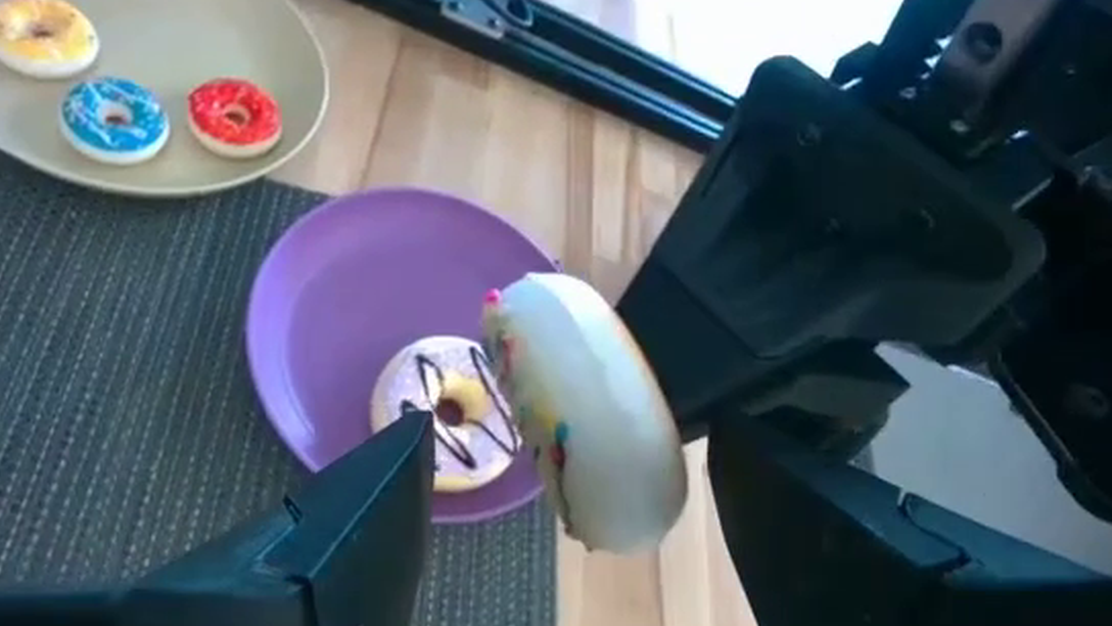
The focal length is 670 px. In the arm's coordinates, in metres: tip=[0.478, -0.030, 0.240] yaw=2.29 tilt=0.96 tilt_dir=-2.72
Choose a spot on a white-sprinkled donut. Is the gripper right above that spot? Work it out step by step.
White-sprinkled donut: at (589, 436)
Where the gripper would land: (579, 457)
Gap right in the image ≈ 0.000 m
Gap up in the image ≈ 0.001 m
Image right, in the arm's axes = (cos(yaw), sin(yaw)) = (cos(2.29), sin(2.29)) = (-0.659, 0.752)
Image up, in the arm's axes = (-sin(yaw), cos(yaw)) = (-0.752, -0.659)
Move = gap right × image right + gap up × image up = 0.000 × (-0.659, 0.752) + 0.001 × (-0.752, -0.659) = (-0.001, -0.001) m
New position = tip + move = (0.478, -0.030) + (-0.001, -0.001) = (0.477, -0.031) m
Length of the move = √((-0.001)² + (-0.001)²) = 0.001 m
Lined up (within 0.02 m)? 0.001 < 0.02, so yes
